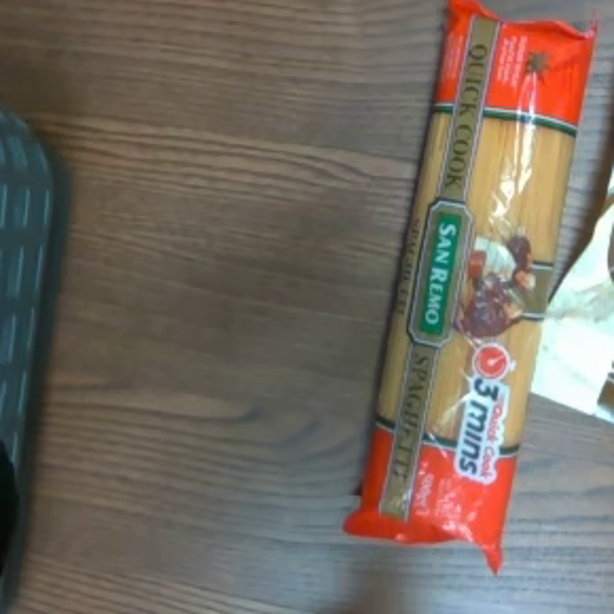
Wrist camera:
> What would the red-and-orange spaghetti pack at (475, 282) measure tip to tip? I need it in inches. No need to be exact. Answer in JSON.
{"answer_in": 11}
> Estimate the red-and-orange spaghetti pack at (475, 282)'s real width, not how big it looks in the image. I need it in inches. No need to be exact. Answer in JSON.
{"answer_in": 3}
